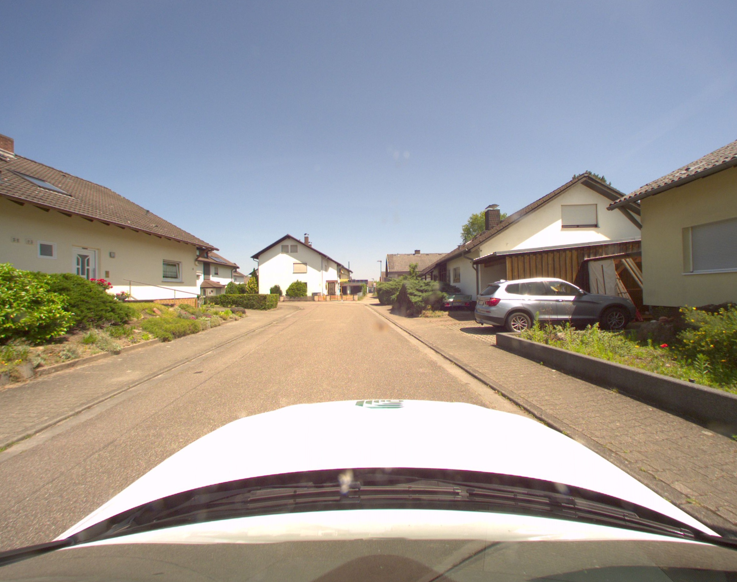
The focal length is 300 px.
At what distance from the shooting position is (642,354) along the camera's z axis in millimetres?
5284

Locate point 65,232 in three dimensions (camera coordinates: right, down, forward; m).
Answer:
(-10.69, -2.04, 10.71)

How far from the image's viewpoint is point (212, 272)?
5100cm

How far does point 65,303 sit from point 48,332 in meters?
1.08

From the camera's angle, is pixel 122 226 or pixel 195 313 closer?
pixel 122 226

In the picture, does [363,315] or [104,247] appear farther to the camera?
[363,315]

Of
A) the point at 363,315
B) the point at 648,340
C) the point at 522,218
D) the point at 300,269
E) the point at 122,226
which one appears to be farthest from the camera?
the point at 300,269

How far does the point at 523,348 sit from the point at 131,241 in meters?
16.0

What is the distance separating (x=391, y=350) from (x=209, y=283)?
4726 centimetres

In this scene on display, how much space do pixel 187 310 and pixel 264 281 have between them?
30.3 m

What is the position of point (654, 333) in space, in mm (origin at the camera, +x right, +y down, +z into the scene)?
(6274, 914, 6323)

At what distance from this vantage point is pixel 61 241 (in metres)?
10.5

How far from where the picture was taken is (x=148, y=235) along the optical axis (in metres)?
14.3

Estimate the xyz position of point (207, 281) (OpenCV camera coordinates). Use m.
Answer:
(-25.92, -1.47, 48.33)

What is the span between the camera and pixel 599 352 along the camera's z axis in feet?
17.0

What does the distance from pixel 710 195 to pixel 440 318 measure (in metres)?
9.44

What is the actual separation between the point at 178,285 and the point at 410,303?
1273 cm

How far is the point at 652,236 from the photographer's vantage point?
8439 millimetres

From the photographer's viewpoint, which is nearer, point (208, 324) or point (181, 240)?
point (208, 324)

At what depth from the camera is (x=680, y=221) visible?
25.1ft

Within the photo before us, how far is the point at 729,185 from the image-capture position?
6531mm

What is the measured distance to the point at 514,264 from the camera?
471 inches

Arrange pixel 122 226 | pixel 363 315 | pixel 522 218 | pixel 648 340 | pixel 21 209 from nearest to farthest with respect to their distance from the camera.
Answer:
pixel 648 340 → pixel 21 209 → pixel 122 226 → pixel 522 218 → pixel 363 315
